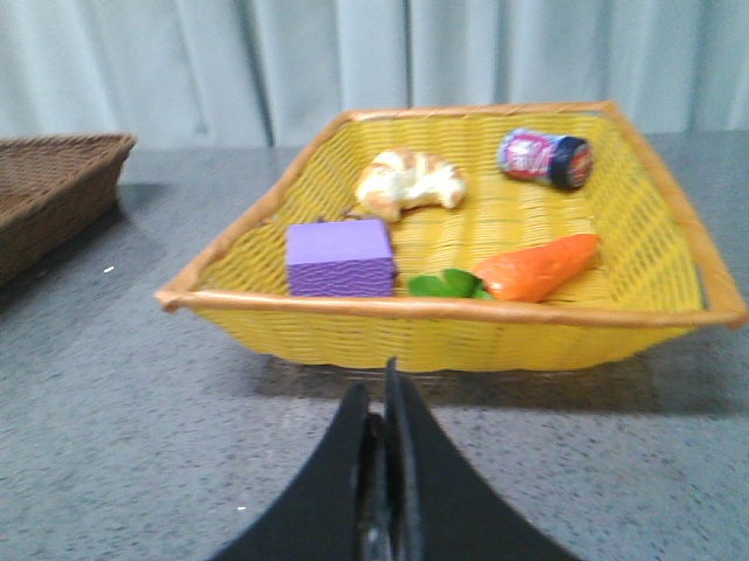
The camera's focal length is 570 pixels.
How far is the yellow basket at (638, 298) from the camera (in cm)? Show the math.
Physical size ≈ 29.4 cm
Edges: (206, 247), (706, 232)
Size in the image = sqrt((706 - 206)^2 + (247 - 232)^2) = 500 px
Depth = focal length * physical size / size in the image = 570 * 29.4 / 500 = 33.5 cm
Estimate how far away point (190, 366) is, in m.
0.38
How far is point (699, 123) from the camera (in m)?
0.70
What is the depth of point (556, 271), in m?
0.37
